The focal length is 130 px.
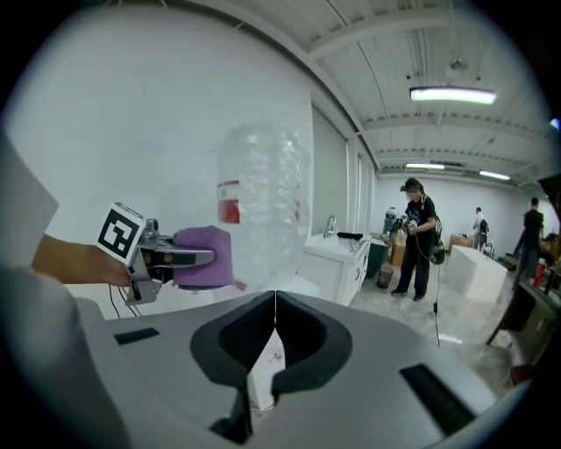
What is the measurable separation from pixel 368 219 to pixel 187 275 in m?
4.37

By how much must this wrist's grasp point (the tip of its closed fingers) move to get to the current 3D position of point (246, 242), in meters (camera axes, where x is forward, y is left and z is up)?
(0.196, 0.070, 0.014)

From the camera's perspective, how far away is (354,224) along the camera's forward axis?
7.989 ft

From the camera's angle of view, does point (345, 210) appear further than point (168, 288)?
Yes

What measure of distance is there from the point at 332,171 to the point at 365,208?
1.94 meters

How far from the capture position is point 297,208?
34.2 centimetres

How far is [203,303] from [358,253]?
109.8 centimetres

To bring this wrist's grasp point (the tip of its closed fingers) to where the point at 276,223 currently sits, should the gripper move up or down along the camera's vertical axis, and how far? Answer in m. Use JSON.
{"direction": "up", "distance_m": 0.059}

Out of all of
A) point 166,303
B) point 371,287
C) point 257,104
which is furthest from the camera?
point 371,287

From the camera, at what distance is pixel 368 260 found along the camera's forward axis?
174.7cm

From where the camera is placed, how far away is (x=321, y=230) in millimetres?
1714

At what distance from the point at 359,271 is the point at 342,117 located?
229.1cm

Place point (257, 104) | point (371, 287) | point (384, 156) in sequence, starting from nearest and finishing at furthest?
point (257, 104), point (371, 287), point (384, 156)

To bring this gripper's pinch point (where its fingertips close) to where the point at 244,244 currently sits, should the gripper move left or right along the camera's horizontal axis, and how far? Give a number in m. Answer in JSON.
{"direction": "left", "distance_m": 0.077}

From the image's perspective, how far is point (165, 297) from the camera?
1.617 ft

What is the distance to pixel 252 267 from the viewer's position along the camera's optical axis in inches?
12.22

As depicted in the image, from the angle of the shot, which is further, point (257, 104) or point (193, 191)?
point (257, 104)

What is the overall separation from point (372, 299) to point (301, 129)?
211.4 centimetres

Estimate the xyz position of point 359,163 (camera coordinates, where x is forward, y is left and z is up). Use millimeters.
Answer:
(2909, -2055, 1596)

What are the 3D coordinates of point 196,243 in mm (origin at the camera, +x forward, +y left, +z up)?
(217, 151, -32)

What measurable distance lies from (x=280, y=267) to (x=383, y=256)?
2050 millimetres

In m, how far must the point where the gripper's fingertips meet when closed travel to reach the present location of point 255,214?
0.21

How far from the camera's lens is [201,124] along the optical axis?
0.53 m

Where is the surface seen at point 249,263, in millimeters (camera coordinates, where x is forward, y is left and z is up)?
(309, 73, -92)

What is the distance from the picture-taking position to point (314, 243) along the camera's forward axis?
1.16 metres

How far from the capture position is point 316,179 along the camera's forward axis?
152.5 cm

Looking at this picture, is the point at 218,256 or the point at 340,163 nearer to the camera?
the point at 218,256
